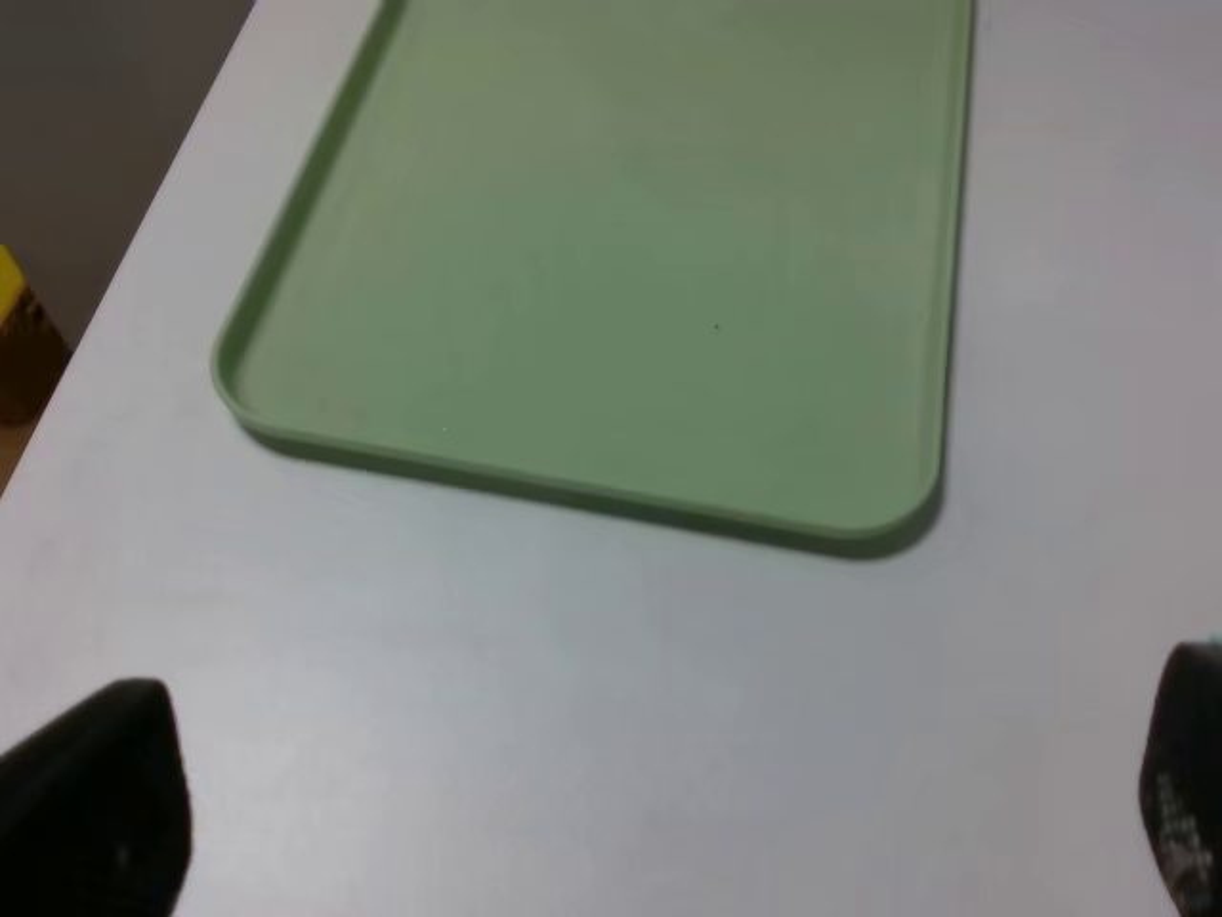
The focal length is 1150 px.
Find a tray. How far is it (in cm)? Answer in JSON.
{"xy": [631, 486], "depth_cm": 38.7}
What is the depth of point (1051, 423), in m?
0.407
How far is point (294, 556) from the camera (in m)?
0.375
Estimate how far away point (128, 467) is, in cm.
39.3
